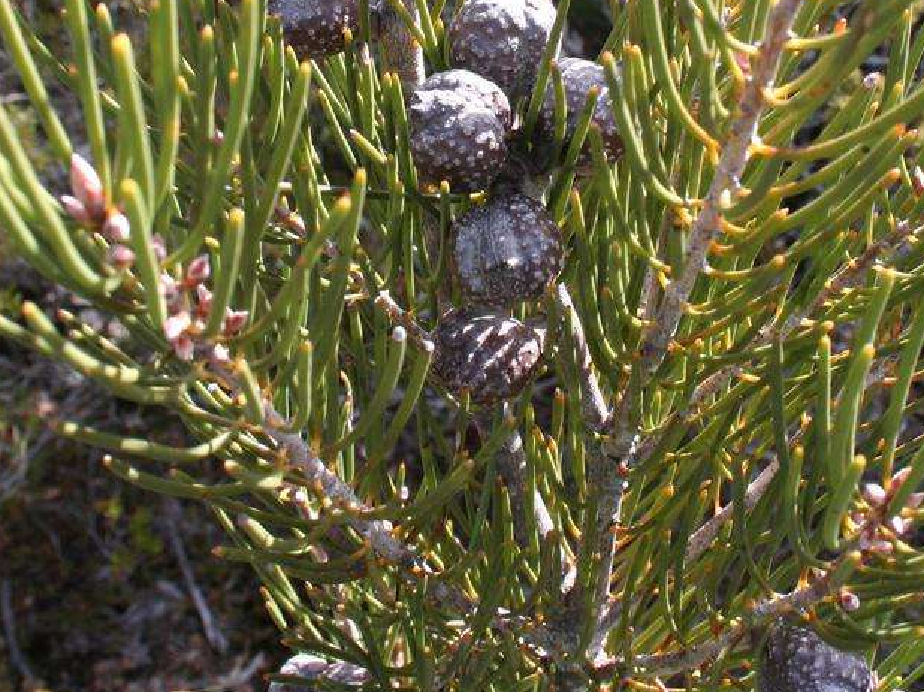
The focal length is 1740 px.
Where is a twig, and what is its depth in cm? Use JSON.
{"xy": [745, 623], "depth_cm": 34.5}
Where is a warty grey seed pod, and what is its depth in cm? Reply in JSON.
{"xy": [812, 689], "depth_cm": 33.6}
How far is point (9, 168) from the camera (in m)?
0.252
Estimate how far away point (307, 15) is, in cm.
34.2
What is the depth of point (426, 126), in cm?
32.7
